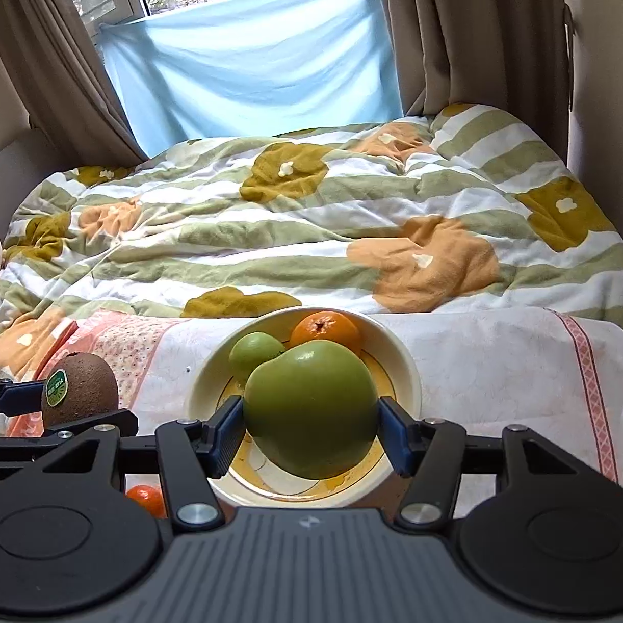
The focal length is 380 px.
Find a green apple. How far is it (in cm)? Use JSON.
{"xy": [309, 408], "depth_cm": 11.8}
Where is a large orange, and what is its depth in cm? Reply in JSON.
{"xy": [326, 325], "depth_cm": 31.8}
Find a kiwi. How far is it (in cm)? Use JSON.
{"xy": [79, 387], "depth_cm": 16.6}
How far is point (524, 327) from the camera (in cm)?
33.3
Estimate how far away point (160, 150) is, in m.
1.537
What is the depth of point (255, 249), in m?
0.828
